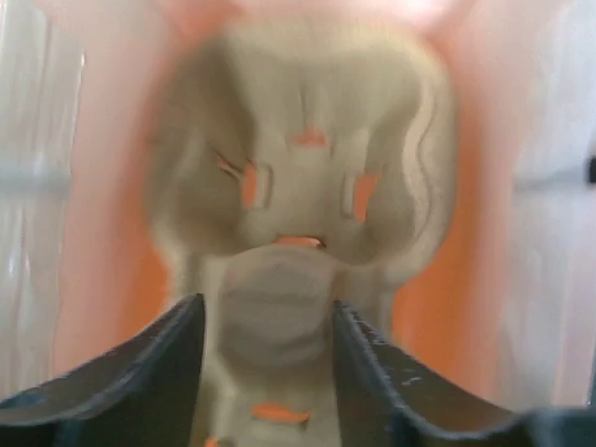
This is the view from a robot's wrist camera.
<question>The tray at x=303, y=170 and pixel x=162, y=363: which is further from the camera?</question>
<answer>tray at x=303, y=170</answer>
<question>please estimate depth for pixel x=423, y=387
In mm, please. Digits only.</question>
<answer>84</answer>
<question>If you measured straight from pixel x=190, y=332 to the tray at x=303, y=170 with a ruler, what would you get, in mm? Digits only.</question>
<answer>104</answer>
<question>What is the distance between the camera and pixel x=190, y=332, in mm? Digits only.</question>
<answer>128</answer>
<question>How far does pixel x=283, y=189 lie from the point of view of this shot, in mm? Digits only.</question>
<answer>214</answer>
<question>Tell me how far it is between pixel x=189, y=398 and pixel x=288, y=298. In mm, please. Digits only.</question>
<answer>44</answer>
<question>Please report the distance between the lens and pixel x=189, y=398. In mm, please. Digits only.</question>
<answer>127</answer>
<question>Calculate the distance from pixel x=423, y=387 to pixel x=283, y=189. In mm, please. Digits only.</question>
<answer>139</answer>
